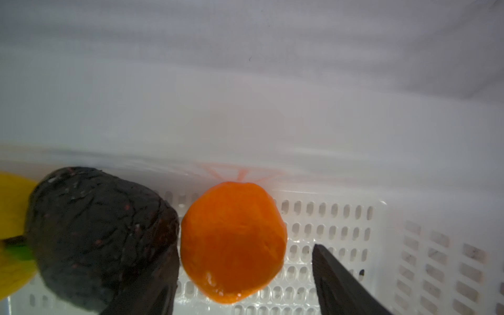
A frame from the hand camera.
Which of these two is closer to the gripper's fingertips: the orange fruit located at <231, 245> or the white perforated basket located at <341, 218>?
orange fruit
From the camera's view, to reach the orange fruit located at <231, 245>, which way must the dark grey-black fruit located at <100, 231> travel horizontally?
right
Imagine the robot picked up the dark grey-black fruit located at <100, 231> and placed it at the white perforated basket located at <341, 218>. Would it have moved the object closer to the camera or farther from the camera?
farther
